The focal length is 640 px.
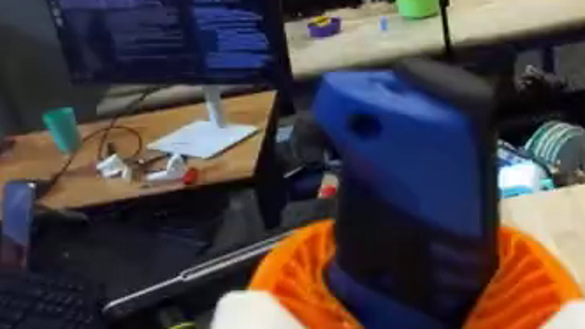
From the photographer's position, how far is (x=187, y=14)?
4.628ft

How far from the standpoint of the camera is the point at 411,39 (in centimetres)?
202.7

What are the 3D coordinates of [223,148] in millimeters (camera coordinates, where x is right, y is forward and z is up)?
(-143, 1437, 33)

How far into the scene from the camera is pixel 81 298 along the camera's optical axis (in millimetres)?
873

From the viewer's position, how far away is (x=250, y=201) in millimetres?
1312

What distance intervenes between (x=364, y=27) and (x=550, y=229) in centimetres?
160.9

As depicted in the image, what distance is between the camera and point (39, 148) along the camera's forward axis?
1.704 meters

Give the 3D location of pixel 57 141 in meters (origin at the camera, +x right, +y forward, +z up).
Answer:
(-0.552, 1.654, 0.052)

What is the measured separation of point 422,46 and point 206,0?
787 mm

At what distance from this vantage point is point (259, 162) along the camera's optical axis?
4.530 feet

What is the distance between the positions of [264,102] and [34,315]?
0.932 metres

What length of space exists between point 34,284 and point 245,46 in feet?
2.192

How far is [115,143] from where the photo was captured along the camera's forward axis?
1.617 m

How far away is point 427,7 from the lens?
2.238 meters

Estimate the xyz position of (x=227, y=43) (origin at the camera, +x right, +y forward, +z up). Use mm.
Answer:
(-131, 1403, 253)

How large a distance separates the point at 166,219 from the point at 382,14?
4.678 feet

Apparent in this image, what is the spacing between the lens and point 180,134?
1.562 meters
